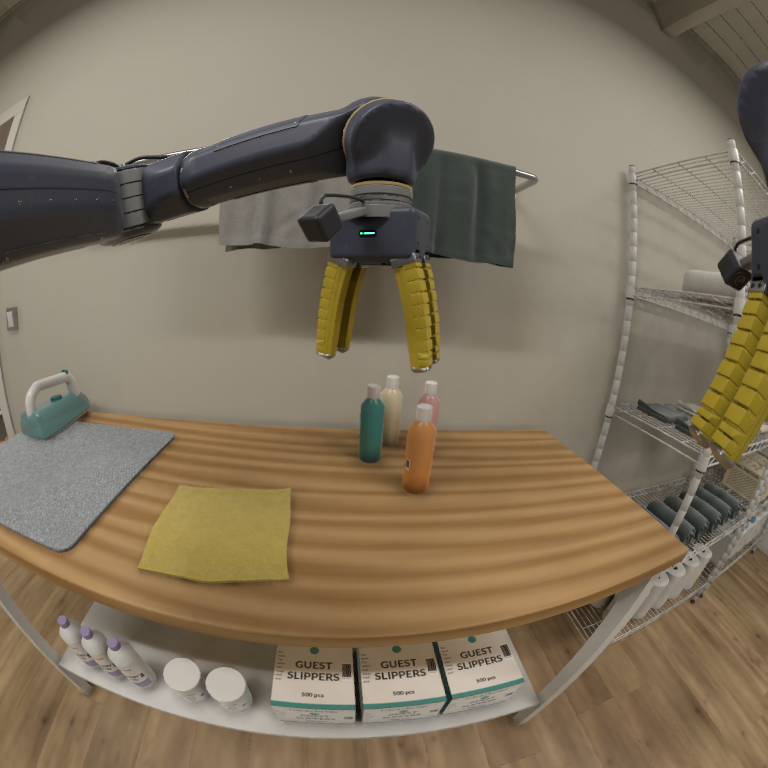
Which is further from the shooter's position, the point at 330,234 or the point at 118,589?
the point at 118,589

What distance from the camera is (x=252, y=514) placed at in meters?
0.481

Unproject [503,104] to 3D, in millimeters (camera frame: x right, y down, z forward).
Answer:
(349, -816, 682)

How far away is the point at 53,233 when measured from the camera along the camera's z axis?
155mm

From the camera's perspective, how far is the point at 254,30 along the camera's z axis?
52.7 cm

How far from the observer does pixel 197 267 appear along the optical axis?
2.404 feet

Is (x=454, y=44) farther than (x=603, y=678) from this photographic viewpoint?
No

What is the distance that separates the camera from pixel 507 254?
0.646 meters

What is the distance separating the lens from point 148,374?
789 millimetres

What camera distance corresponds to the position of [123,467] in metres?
0.522

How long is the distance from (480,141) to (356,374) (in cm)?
73.8

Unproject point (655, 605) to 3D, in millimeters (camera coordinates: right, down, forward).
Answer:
(1154, 941, 843)

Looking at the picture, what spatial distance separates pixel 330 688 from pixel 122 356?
105.6 centimetres

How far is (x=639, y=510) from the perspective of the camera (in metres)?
0.508

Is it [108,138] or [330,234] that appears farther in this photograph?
[108,138]

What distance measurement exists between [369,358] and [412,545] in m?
0.509

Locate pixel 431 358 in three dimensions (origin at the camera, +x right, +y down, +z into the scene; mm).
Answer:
(46, -25, 320)

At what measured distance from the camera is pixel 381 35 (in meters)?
0.584

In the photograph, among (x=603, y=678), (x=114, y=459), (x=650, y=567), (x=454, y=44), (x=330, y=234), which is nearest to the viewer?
(x=330, y=234)

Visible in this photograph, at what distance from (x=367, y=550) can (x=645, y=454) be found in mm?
1319

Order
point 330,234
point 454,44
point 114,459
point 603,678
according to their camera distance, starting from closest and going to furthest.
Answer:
point 330,234 → point 114,459 → point 454,44 → point 603,678

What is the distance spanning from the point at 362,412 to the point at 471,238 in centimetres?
42.6

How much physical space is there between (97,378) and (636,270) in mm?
1807
